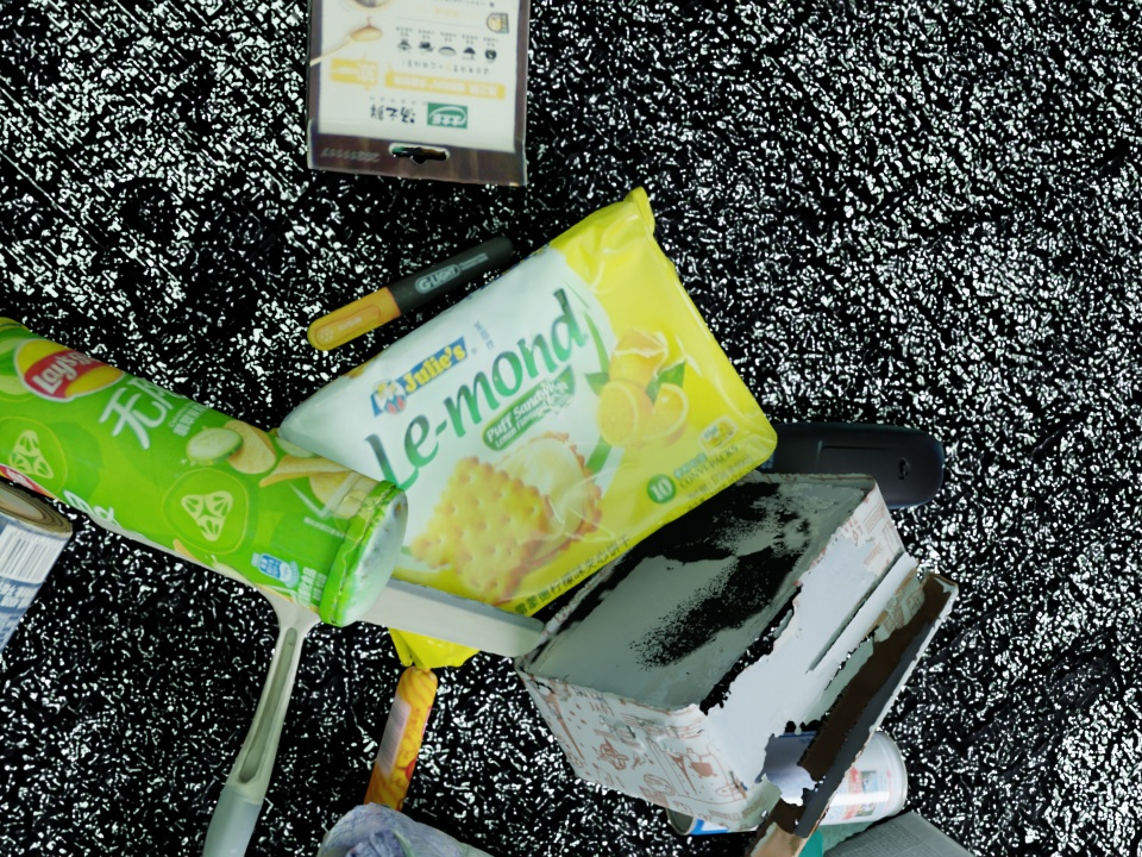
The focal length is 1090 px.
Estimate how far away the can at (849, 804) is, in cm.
63.9
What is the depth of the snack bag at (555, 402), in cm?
57.9
